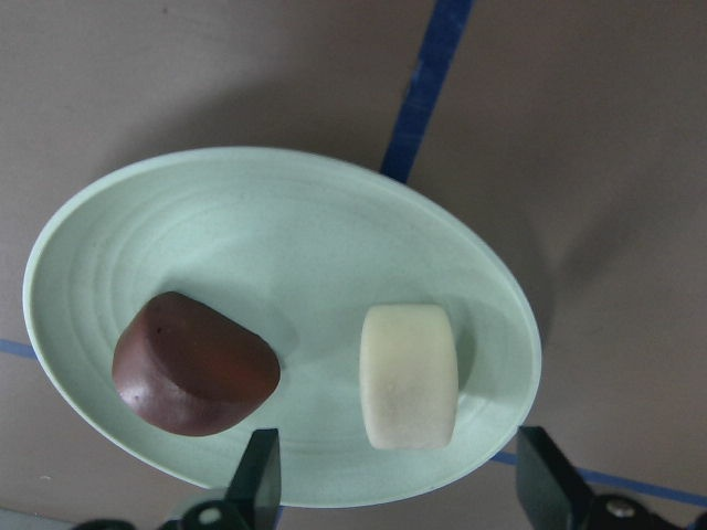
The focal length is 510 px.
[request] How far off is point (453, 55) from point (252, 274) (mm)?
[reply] 108 mm
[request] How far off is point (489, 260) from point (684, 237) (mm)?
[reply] 77 mm
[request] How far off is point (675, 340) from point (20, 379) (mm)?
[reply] 307 mm
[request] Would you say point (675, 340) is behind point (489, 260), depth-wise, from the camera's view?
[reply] yep
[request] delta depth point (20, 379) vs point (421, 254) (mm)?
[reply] 71 mm
